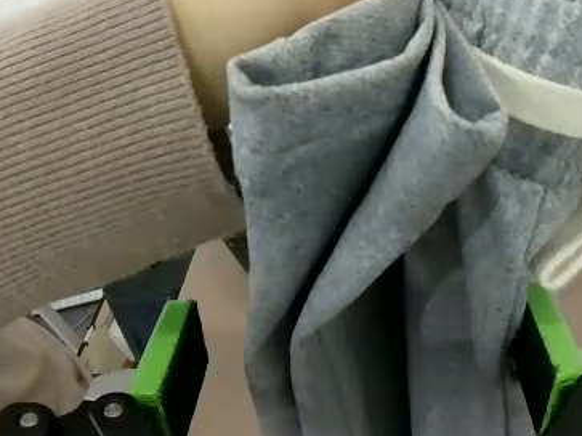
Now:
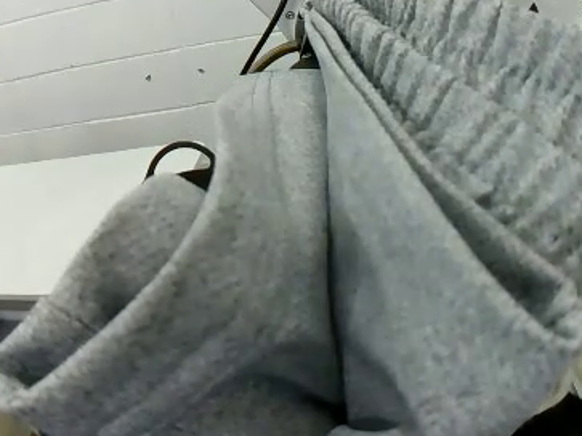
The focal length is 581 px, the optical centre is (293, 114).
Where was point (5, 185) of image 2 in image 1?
hidden
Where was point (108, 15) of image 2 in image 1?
out of view
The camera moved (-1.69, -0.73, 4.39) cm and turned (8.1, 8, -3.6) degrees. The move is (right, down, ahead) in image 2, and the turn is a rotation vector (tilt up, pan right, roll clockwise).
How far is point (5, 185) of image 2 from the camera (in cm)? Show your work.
In image 1: hidden, so can't triangulate
Estimated depth ≈ 136.4 cm
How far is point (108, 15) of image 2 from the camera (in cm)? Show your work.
In image 1: out of view, so can't triangulate
Estimated depth ≈ 176.6 cm
